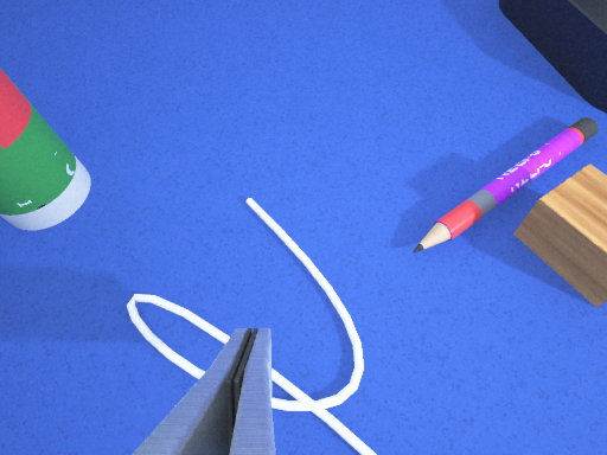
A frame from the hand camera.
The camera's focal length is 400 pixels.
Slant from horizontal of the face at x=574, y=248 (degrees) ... 90
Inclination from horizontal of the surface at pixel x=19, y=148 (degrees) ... 90
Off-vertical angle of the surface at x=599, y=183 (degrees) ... 90
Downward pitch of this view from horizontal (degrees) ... 59
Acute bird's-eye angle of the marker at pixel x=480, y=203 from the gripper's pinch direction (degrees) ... 35
